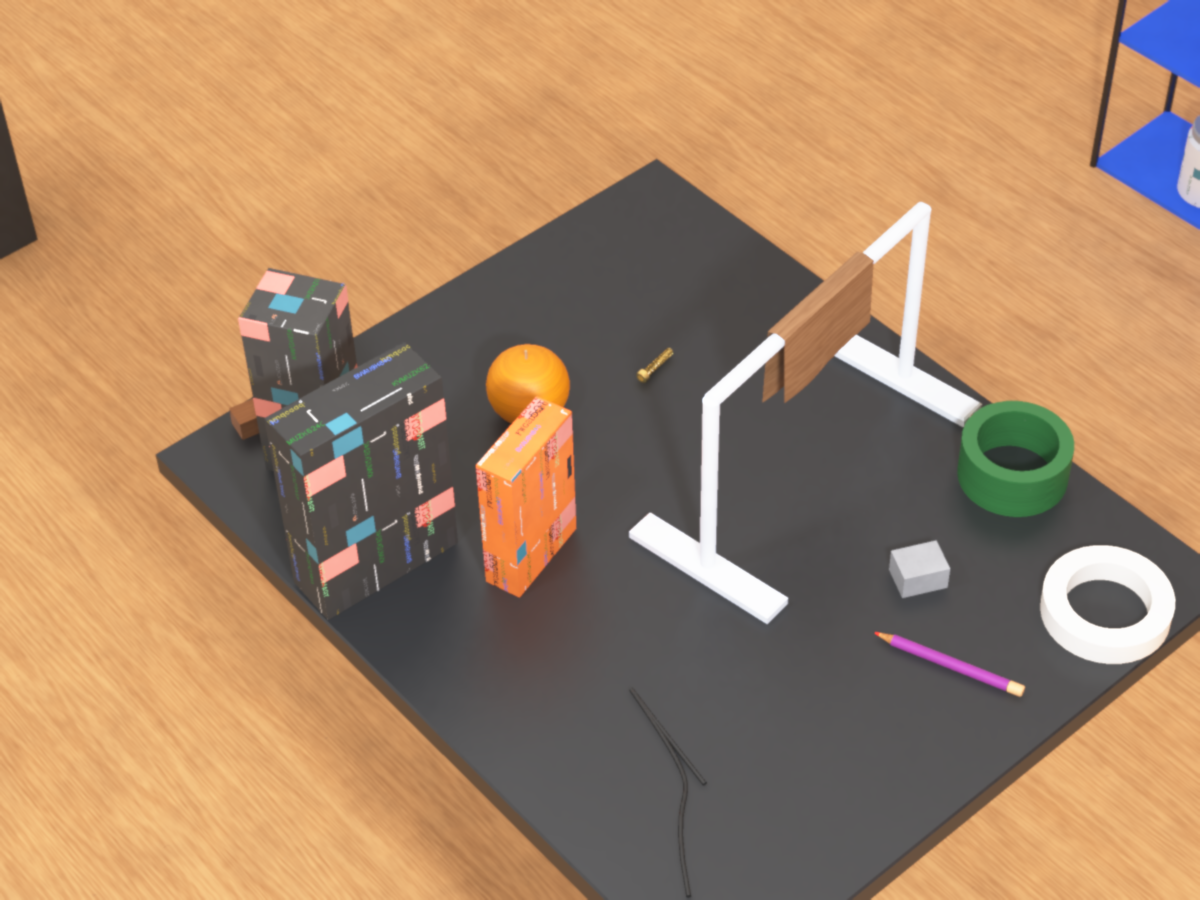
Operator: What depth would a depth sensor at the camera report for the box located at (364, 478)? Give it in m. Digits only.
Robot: 2.02
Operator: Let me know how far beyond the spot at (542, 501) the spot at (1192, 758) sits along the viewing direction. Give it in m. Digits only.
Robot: 0.68
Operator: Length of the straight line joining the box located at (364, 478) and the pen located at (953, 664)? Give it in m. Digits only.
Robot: 0.54
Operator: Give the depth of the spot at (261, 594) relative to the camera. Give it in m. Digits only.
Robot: 2.96
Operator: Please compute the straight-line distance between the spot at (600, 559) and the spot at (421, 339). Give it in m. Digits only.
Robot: 0.34
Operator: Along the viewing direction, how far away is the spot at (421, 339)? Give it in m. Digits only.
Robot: 2.35
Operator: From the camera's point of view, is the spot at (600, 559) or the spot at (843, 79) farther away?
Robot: spot at (843, 79)
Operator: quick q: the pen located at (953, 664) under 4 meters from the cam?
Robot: yes
